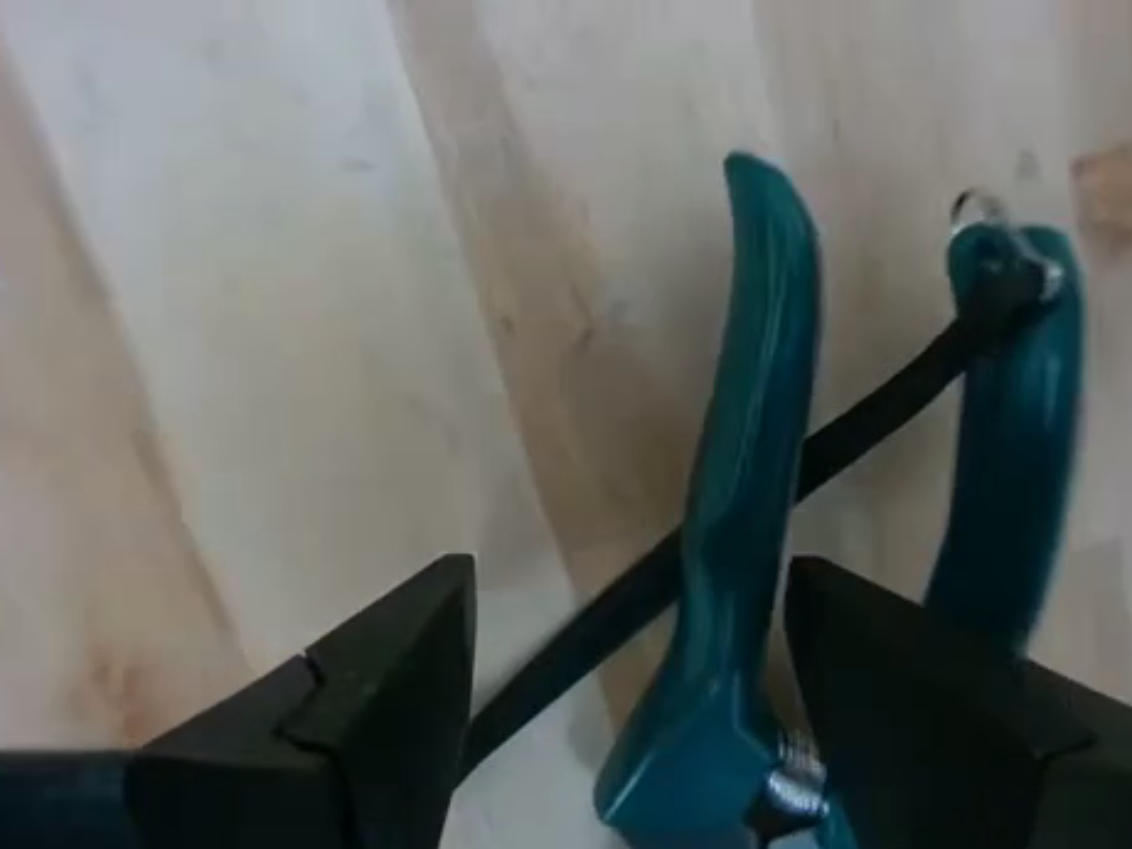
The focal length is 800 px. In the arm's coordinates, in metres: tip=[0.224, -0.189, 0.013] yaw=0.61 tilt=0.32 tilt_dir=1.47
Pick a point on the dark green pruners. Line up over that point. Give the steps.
Dark green pruners: at (746, 493)
Where the gripper would land: (621, 575)
Error right in the picture ≈ 0.009 m
Error up in the picture ≈ 0.015 m
Picture right, in the arm's axes = (cos(yaw), sin(yaw)) = (cos(0.61), sin(0.61)) = (0.820, 0.573)
Picture up, in the arm's axes = (-sin(yaw), cos(yaw)) = (-0.573, 0.820)
Move = error right · picture right + error up · picture up = 0.009 · (0.820, 0.573) + 0.015 · (-0.573, 0.820) = (-0.001, 0.017) m
Goal = tip + move = (0.224, -0.189) + (-0.001, 0.017) = (0.223, -0.172) m
Length of the move = √((-0.001)² + 0.017²) = 0.017 m
Lined up already (within 0.02 m)? 0.017 < 0.02, so yes
